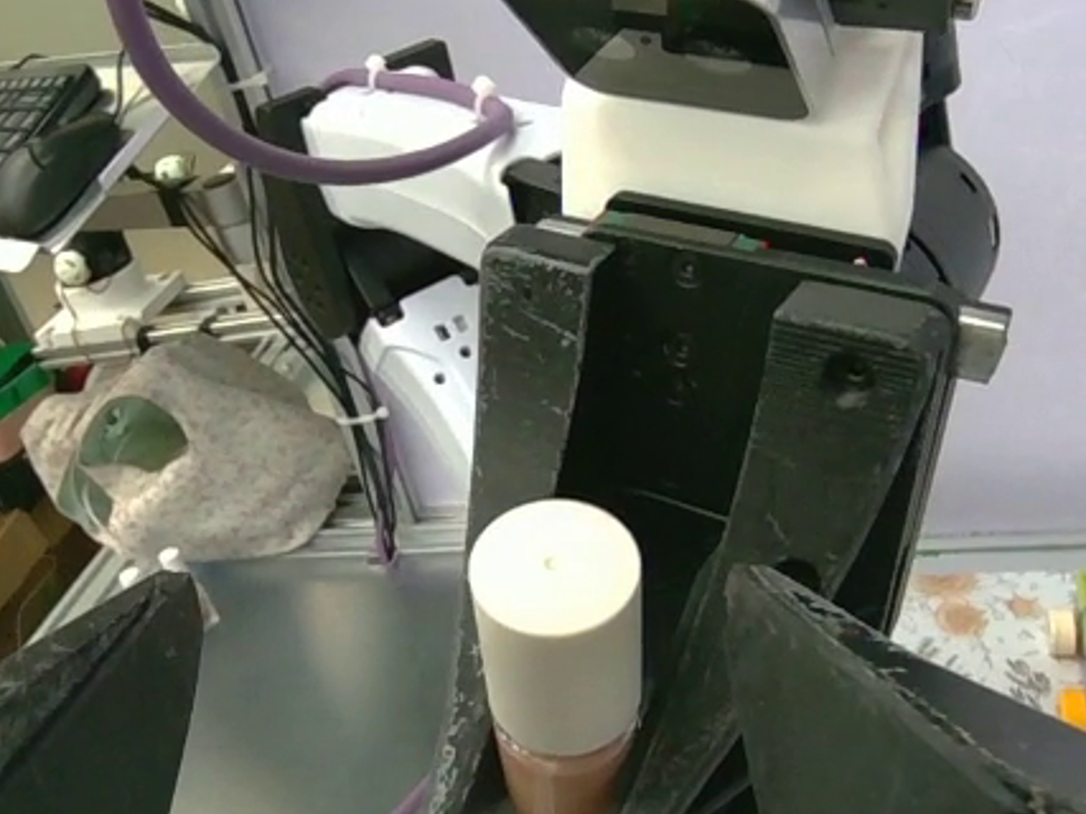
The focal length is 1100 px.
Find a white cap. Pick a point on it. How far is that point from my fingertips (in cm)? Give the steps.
Where the fingertips would meet: at (459, 588), depth ≈ 14.9 cm
White cap: at (555, 593), depth ≈ 14.5 cm
Ahead = object depth − fingertip depth = 14.5 − 14.9 = -0.4 cm
Right of the fingertips ≈ 1.3 cm
Down from the fingertips ≈ 0.0 cm
Distance = √(ahead² + right² + down²) = √((-0.4)² + 1.3² + 0.0²) = 1.4 cm
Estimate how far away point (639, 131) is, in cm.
18.6
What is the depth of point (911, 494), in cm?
17.2
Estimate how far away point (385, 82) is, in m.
0.456
